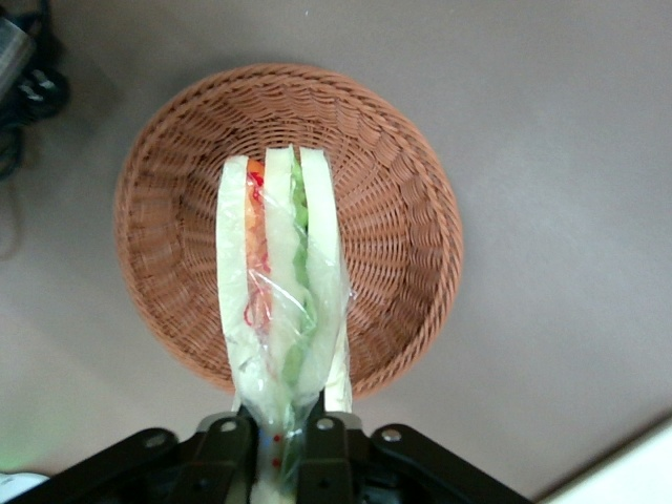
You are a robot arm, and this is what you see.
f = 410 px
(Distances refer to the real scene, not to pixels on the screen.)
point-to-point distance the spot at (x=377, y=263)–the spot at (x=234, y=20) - 23.7 cm.
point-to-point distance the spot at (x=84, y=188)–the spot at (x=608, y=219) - 48.5 cm.
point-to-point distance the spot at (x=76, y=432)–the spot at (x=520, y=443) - 51.8 cm.
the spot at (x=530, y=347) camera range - 38.8 cm.
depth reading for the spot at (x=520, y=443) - 42.2 cm.
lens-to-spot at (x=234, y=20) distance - 33.6 cm.
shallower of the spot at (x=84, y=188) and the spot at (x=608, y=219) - The spot at (x=608, y=219).
